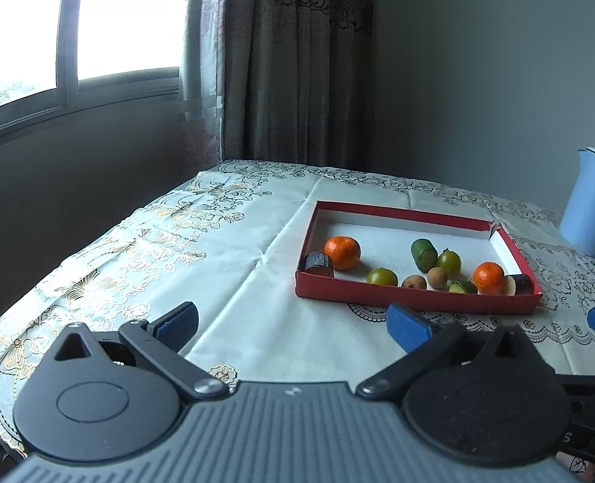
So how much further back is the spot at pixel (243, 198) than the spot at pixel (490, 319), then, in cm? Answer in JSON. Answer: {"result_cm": 26.9}
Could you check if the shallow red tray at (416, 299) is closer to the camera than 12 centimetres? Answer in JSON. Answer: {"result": false}
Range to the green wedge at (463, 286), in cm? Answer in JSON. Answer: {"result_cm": 28.1}
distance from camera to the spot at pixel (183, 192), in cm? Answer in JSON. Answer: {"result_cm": 57.2}
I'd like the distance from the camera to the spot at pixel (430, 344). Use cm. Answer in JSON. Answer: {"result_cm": 7.9}
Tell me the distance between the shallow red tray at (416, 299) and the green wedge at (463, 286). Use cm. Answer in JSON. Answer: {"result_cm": 6.1}
